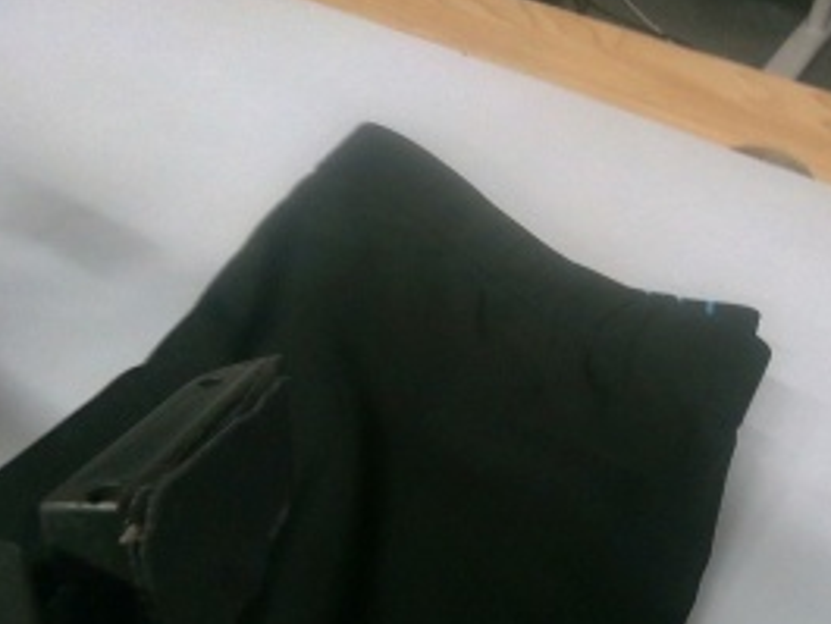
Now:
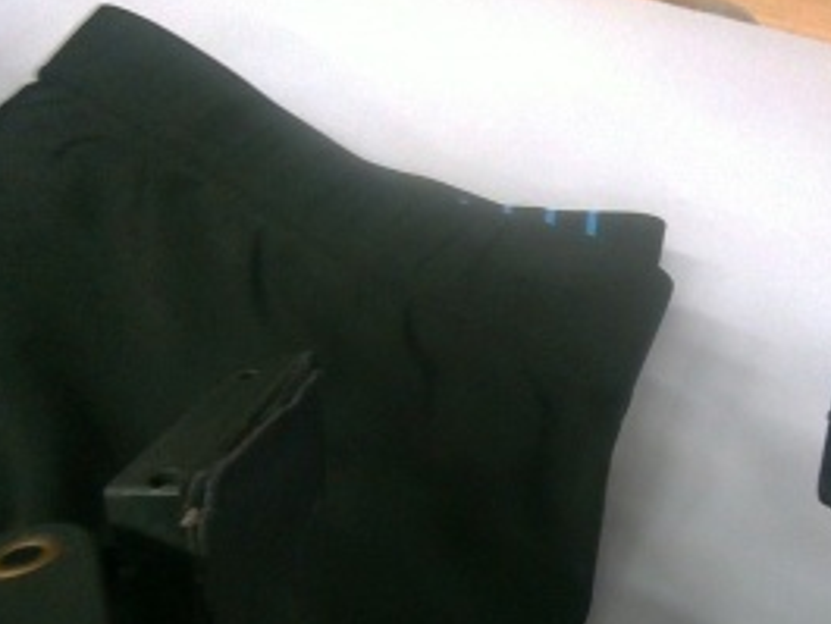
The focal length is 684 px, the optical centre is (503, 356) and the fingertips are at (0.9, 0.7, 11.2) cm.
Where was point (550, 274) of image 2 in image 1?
[680, 338]
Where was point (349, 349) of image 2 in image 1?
[546, 383]
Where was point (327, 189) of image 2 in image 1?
[530, 267]
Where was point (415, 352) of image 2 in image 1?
[591, 384]
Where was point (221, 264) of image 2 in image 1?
[459, 311]
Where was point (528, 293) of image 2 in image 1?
[671, 352]
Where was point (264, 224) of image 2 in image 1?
[488, 286]
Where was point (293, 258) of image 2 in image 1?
[507, 311]
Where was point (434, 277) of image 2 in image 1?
[603, 334]
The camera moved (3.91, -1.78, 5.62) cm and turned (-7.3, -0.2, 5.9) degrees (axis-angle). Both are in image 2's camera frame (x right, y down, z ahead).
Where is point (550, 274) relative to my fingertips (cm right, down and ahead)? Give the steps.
Same point in image 1: (680, 338)
Lens distortion: small
Corrected for the turn = (680, 338) rotated by (7.3, 0.2, -5.9) degrees = (678, 232)
Shift in x = 678 − 550 = 128 px
Pixels from centre = 678 − 503 = 175 px
Depth = (focal length × move right − pixels from centre × move ahead) / shift = (684 × 3.91 − 175 × 5.62) / 128 = (2674.44 − 983.5) / 128 = 1690.94 / 128 = 13.2 cm
Right of the camera = (x − centre x) × depth / focal length = (550 − 503) × 13.2 / 684 = 0.9 cm
Down from the camera = (y − centre y) × depth / focal length = (274 − 356) × 13.2 / 684 = -1.6 cm
Offset = (right, down, depth) − fingertips = (0.9, -1.6, 13.2) − (0.9, 0.7, 11.2) = (0.0, -2.3, 2.0) cm
Would closing now pinch that exact spot? no
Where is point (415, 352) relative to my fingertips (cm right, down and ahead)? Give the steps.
Same point in image 1: (591, 384)
Lens distortion: small
Corrected for the turn = (591, 384) rotated by (7.3, 0.2, -5.9) degrees = (592, 287)
Shift in x = 592 − 415 = 177 px
Pixels from centre = 592 − 503 = 89 px
Depth = (focal length × move right − pixels from centre × move ahead) / shift = (684 × 3.91 − 89 × 5.62) / 177 = (2674.44 − 500.18) / 177 = 2174.26 / 177 = 12.3 cm
Right of the camera = (x − centre x) × depth / focal length = (415 − 503) × 12.3 / 684 = -1.6 cm
Down from the camera = (y − centre y) × depth / focal length = (352 − 356) × 12.3 / 684 = -0.1 cm
Offset = (right, down, depth) − fingertips = (-1.6, -0.1, 12.3) − (0.9, 0.7, 11.2) = (-2.5, -0.8, 1.1) cm
Would closing now pinch that exact spot? maybe
